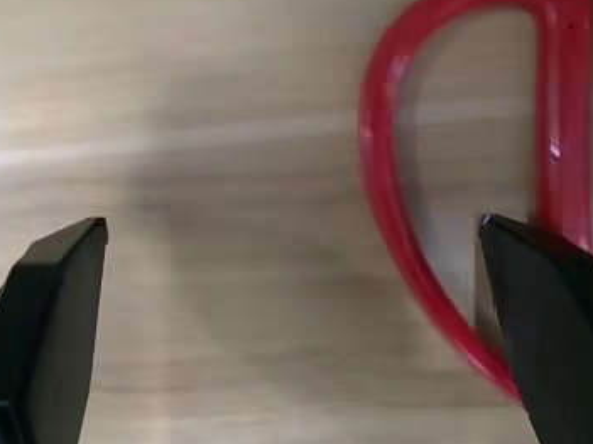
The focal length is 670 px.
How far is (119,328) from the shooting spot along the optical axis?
144mm

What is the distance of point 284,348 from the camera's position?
0.138 m

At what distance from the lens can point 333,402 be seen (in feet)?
0.450

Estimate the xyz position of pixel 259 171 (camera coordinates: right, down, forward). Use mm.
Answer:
(-8, -10, 137)

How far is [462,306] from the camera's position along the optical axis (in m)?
0.139

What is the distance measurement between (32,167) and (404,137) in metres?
0.080

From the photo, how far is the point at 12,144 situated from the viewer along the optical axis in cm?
14.4

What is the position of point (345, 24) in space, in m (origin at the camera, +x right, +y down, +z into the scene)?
(0.010, -0.039, 0.133)

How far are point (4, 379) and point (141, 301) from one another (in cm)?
6.6

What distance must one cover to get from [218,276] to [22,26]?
0.226 ft

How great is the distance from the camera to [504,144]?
0.134 meters

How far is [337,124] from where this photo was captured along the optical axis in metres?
0.135

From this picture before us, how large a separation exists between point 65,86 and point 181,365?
0.065 m

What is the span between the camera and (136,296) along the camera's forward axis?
5.62 inches

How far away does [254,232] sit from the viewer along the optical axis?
138 mm

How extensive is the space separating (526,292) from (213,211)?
64 mm

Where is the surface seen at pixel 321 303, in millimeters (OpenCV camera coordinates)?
(5, 17, 137)

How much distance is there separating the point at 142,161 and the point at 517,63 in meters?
0.079
